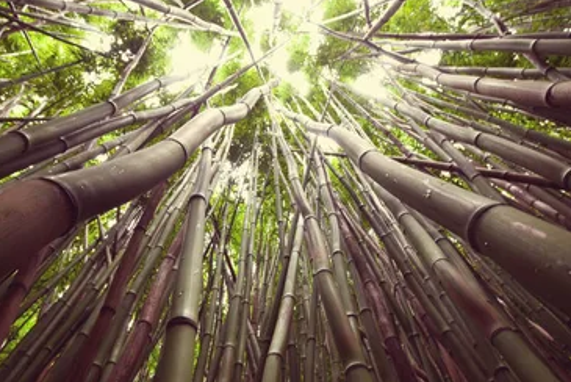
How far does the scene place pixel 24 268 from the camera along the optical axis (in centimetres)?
115

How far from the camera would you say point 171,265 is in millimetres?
1537

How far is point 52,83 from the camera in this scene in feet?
10.8

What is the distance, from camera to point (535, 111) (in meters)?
1.82

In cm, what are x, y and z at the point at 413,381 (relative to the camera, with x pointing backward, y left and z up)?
(-126, -44, -66)

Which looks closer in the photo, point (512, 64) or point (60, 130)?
point (60, 130)

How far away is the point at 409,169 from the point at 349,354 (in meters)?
0.54

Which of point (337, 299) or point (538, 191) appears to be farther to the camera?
point (538, 191)

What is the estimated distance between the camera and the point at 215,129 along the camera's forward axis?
1.49m

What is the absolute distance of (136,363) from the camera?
1.00 meters

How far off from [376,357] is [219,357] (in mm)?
597

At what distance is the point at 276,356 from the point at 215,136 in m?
1.86

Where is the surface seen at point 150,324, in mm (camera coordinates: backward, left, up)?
(-1155, 411, -414)

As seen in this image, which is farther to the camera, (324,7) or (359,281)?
(324,7)

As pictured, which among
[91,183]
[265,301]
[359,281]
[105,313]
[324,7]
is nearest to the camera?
[91,183]

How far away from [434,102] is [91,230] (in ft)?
10.2

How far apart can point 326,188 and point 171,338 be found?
1438 millimetres

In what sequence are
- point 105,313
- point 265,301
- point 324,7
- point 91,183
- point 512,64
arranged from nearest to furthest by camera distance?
1. point 91,183
2. point 105,313
3. point 265,301
4. point 512,64
5. point 324,7

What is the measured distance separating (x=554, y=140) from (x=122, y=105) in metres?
2.13

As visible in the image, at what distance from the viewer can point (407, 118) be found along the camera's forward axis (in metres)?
2.49

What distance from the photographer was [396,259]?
1.75m

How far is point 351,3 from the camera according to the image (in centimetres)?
384

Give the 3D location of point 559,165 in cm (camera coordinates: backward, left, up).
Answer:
(-134, -95, 8)
